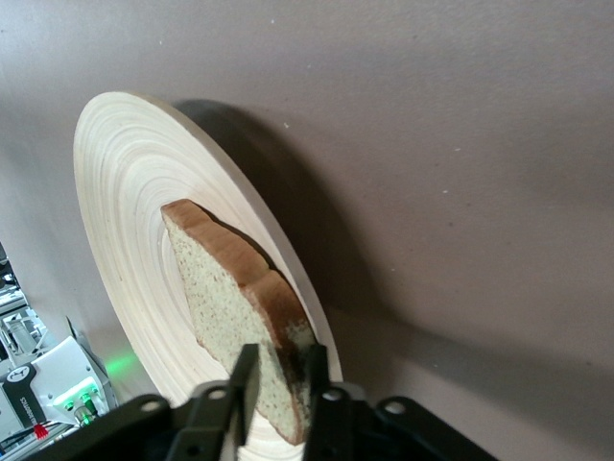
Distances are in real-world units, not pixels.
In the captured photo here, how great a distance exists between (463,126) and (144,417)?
13.5 cm

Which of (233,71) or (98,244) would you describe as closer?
(233,71)

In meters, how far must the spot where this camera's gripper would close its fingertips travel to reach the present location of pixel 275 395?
0.02

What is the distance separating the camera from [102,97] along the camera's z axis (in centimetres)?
22.2

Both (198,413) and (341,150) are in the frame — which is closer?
(198,413)

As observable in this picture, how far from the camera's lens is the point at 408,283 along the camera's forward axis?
165 mm

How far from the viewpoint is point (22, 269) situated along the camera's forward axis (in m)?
1.03

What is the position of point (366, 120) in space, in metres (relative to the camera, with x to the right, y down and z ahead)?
(0.023, -0.046, 0.152)

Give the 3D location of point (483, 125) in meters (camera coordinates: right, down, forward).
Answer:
(0.058, -0.036, 0.123)

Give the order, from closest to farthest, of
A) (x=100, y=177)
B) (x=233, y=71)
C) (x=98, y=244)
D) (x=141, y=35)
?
(x=233, y=71), (x=141, y=35), (x=100, y=177), (x=98, y=244)

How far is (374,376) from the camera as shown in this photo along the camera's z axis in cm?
20.0

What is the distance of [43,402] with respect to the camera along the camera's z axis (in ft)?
2.34

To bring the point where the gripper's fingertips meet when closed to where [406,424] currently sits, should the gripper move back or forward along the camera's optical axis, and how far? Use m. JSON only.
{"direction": "back", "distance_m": 0.063}

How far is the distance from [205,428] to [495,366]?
0.381 feet

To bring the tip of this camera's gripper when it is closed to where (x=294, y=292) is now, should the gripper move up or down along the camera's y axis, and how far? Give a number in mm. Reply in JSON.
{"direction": "up", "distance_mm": 34}

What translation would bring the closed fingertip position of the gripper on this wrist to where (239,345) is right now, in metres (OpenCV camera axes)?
(-0.026, -0.001, 0.028)

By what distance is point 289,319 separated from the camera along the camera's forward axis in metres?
0.15

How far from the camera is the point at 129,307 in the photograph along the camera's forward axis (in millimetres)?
373

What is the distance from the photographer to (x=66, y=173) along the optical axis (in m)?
0.46

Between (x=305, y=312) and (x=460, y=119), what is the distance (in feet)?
0.31

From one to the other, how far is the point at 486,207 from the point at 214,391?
11.2 cm

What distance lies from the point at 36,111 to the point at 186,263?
40.4cm

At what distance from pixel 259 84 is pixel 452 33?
9.8cm

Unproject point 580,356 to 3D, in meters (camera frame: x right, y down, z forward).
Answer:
(0.094, 0.043, 0.127)

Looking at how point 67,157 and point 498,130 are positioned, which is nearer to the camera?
point 498,130

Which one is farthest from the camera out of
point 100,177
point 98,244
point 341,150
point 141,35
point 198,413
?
point 98,244

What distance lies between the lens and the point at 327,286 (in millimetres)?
201
